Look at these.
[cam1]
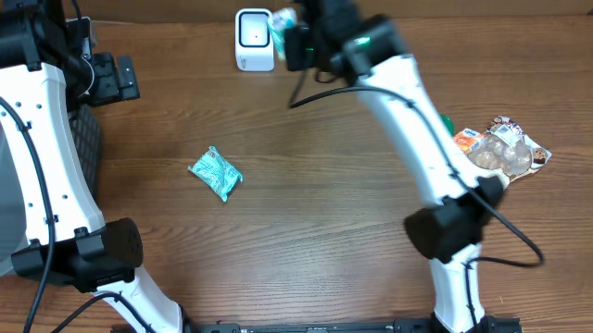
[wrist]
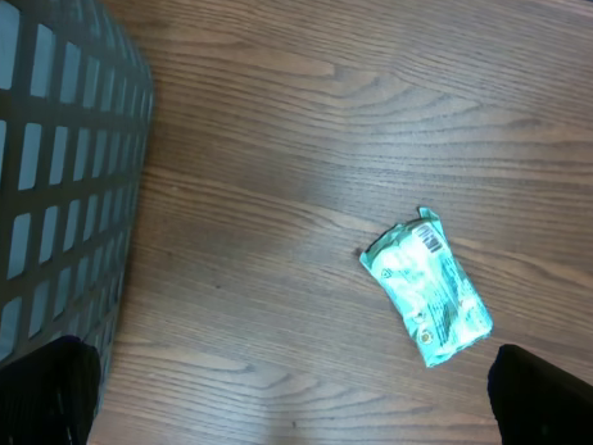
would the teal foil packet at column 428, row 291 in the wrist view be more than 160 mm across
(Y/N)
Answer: N
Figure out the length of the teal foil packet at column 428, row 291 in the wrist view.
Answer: I'd say 119 mm.
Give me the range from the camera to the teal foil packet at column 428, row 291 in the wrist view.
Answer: The depth is 359 mm.
